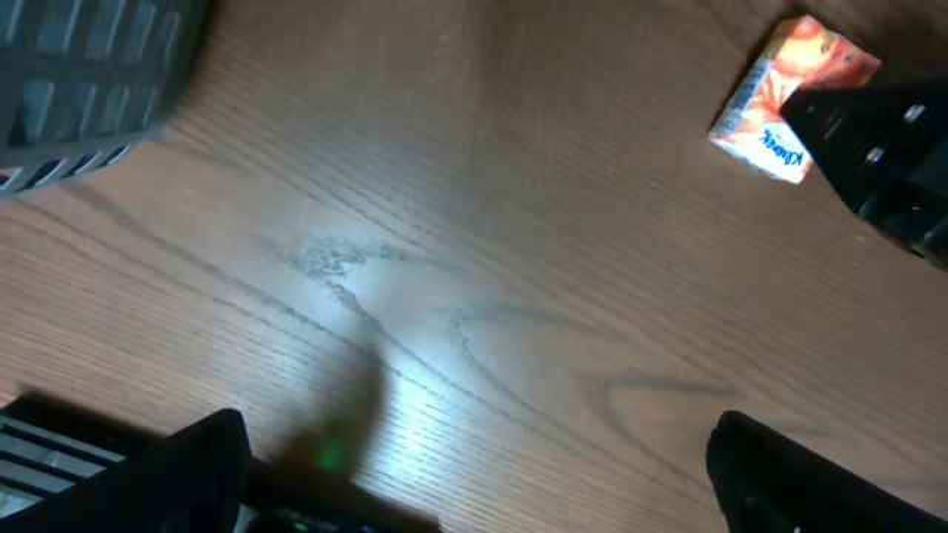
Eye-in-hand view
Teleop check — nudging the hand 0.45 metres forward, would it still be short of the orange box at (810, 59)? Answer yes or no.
no
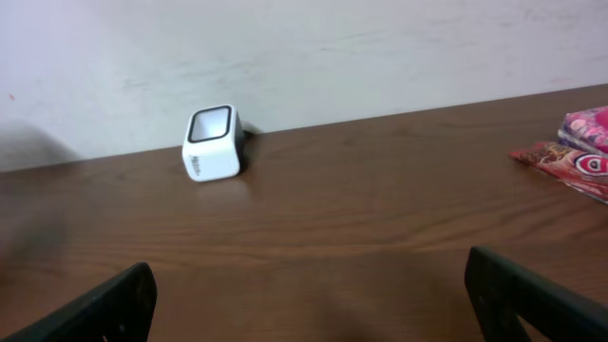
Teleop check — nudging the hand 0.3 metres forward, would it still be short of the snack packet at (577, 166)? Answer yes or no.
no
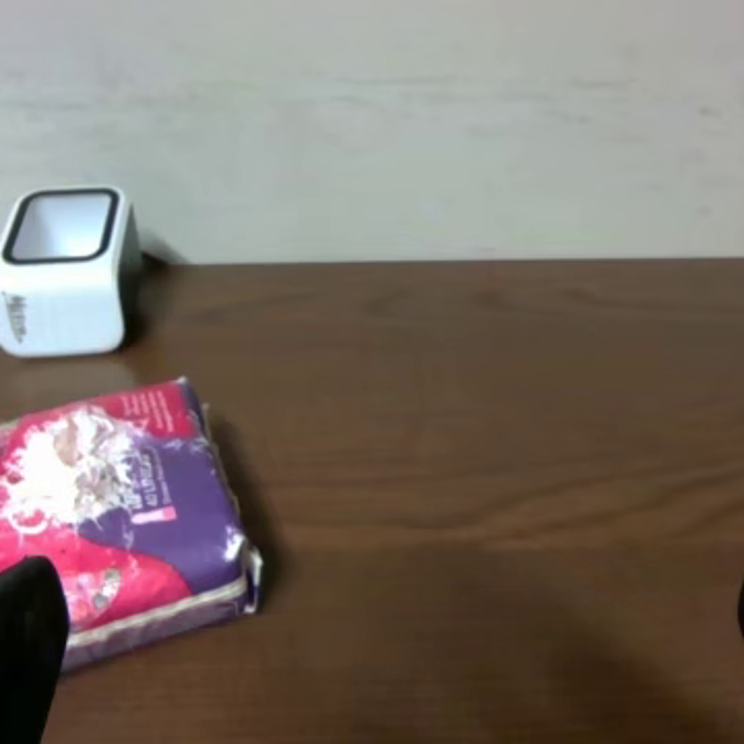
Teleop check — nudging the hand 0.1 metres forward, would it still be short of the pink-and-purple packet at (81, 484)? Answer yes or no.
yes
